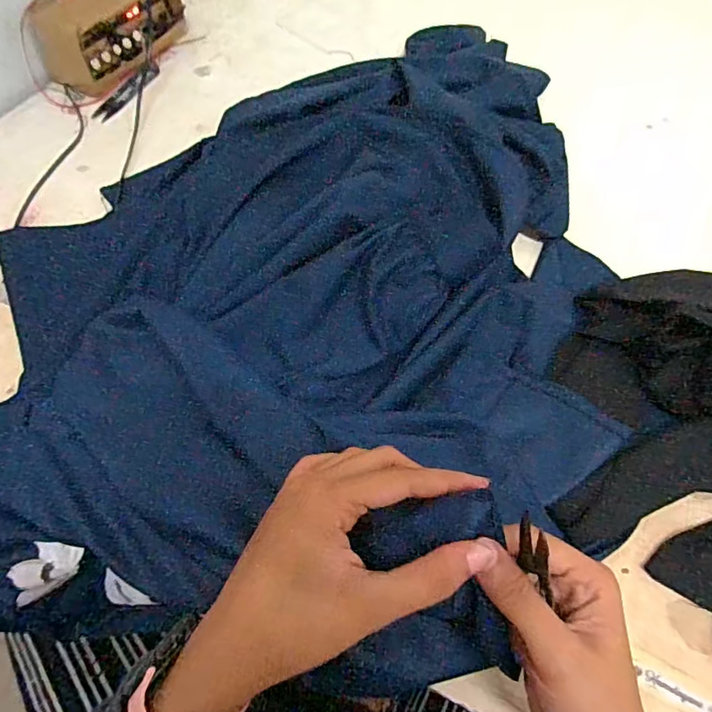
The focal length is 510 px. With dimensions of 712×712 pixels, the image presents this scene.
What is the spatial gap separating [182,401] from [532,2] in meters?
0.740

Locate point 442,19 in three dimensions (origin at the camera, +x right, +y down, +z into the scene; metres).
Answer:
(0.123, -0.467, 0.714)

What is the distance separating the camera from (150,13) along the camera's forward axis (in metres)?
0.644

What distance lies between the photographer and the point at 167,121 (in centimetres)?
59.3

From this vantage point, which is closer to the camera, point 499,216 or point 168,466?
point 168,466

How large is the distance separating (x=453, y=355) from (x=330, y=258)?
0.437 feet

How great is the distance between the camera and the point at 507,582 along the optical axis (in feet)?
0.774

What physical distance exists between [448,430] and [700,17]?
2.554 feet

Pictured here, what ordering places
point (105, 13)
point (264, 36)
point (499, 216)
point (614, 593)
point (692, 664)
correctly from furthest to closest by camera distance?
point (264, 36), point (105, 13), point (499, 216), point (692, 664), point (614, 593)

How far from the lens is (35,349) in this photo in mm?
427

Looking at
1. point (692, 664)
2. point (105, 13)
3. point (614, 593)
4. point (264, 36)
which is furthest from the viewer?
point (264, 36)

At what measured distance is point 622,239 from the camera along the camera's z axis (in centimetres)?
52.0

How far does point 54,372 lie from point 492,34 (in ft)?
2.222

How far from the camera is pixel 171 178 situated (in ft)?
1.702

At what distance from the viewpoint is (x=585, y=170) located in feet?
1.871

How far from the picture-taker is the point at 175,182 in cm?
51.1

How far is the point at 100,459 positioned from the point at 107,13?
54.1 cm

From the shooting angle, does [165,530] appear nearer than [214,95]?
Yes

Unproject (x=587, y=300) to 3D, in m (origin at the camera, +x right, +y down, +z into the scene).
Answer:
(0.214, -0.050, 0.465)

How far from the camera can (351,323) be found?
1.372ft

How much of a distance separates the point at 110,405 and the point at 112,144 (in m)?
0.345

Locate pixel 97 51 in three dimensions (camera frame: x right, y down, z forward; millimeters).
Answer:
(-301, -354, 603)
